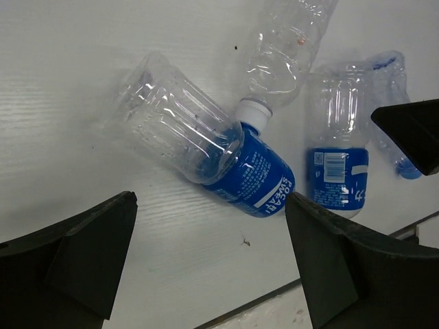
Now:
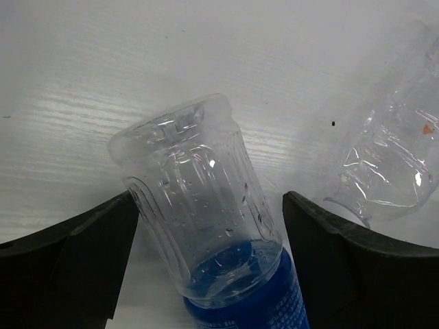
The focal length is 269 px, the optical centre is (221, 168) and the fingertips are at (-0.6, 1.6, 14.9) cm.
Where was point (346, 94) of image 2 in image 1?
[240, 23]
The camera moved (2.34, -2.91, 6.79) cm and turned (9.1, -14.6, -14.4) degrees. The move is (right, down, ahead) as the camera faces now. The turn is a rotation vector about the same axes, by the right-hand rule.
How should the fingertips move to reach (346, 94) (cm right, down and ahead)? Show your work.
Same point in image 1: (240, 23)
Lens distortion: small
With the camera's turn undone = (240, 23) rotated by (-9.1, 14.6, 14.4) degrees = (338, 84)
Parallax in y = 84 − 94 = -10 px
Pixels from centre = 84 − 168 = -84 px
Depth = (focal length × move down − pixels from centre × move ahead) ÷ parallax = (269 × (-2.91) − (-84) × 6.79) ÷ (-10) = (-782.79 − (-570.36)) ÷ (-10) = -212.43 ÷ (-10) = 21.2 cm
Right of the camera = (x − centre x) × depth ÷ focal length = (346 − 221) × 21.2 ÷ 269 = 9.9 cm
Down from the camera = (y − centre y) × depth ÷ focal length = (94 − 168) × 21.2 ÷ 269 = -5.8 cm
From the fingertips = (right, down, depth) − fingertips = (9.9, -5.8, 21.2) − (-0.6, 1.6, 14.9) = (10.5, -7.4, 6.3) cm
Between the fingers? no
